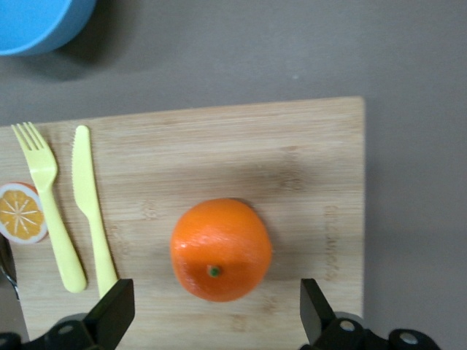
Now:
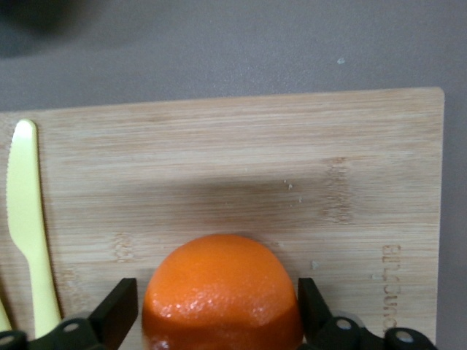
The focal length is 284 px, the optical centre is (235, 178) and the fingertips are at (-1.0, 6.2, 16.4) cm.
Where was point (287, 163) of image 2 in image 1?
[257, 151]
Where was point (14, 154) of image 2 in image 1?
[76, 149]
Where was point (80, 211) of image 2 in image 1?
[120, 185]
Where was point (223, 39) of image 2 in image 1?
[213, 63]
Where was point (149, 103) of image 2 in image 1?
[163, 111]
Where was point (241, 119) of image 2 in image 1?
[225, 121]
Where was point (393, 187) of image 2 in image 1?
[330, 165]
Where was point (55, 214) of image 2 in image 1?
[103, 188]
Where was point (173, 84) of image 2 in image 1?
[179, 96]
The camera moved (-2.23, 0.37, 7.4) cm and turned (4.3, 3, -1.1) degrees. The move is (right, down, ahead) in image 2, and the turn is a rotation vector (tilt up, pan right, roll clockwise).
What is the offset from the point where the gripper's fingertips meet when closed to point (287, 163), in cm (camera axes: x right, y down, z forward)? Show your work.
Same point in image 1: (257, 151)
Lens distortion: small
Corrected for the turn = (257, 151) rotated by (-4.3, -3, 1.1) degrees = (242, 173)
Parallax in x = 242 - 287 = -45 px
Pixels from centre = 242 - 235 = 7 px
Depth = (focal length × move right - pixels from centre × move ahead) / parallax = (284 × (-2.23) - 7 × 7.4) / (-45) = (-633.32 - 51.8) / (-45) = -685.12 / (-45) = 15.2 cm
Right of the camera = (x - centre x) × depth / focal length = (287 - 235) × 15.2 / 284 = 2.8 cm
Down from the camera = (y - centre y) × depth / focal length = (163 - 178) × 15.2 / 284 = -0.8 cm
From the fingertips = (right, down, depth) - fingertips = (2.8, -0.8, 15.2) - (-1.0, 6.2, 16.4) = (3.8, -7.0, -1.2) cm
Would the fingertips close on that exact spot? no
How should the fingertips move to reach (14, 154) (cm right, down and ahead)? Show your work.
Same point in image 1: (76, 149)
Lens distortion: small
Corrected for the turn = (76, 149) rotated by (-4.3, -3, 1.1) degrees = (57, 167)
Parallax in x = 57 - 14 = 43 px
Pixels from centre = 57 - 235 = -178 px
Depth = (focal length × move right - pixels from centre × move ahead) / parallax = (284 × (-2.23) - (-178) × 7.4) / 43 = (-633.32 - (-1317.2)) / 43 = 683.88 / 43 = 15.9 cm
Right of the camera ≈ -12.6 cm
Down from the camera ≈ -1.4 cm
From the fingertips = (right, down, depth) - fingertips = (-12.6, -1.4, 15.9) - (-1.0, 6.2, 16.4) = (-11.6, -7.6, -0.5) cm
Would the fingertips close on that exact spot? no
